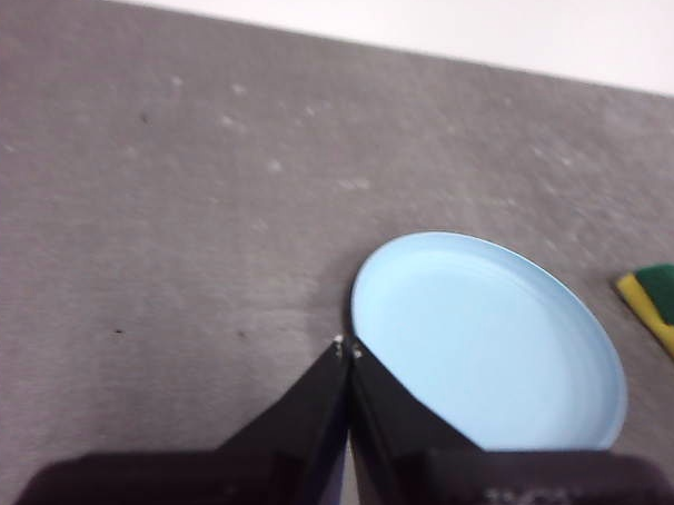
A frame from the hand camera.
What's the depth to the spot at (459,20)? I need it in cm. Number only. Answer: 78.2
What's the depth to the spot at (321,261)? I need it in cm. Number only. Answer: 40.2
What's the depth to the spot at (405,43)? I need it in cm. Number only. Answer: 78.9
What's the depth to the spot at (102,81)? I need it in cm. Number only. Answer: 50.7
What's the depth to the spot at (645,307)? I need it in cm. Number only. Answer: 45.1
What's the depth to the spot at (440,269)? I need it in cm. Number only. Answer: 41.9
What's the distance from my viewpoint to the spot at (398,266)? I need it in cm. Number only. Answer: 39.5
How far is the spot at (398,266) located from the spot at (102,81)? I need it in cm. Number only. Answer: 35.1
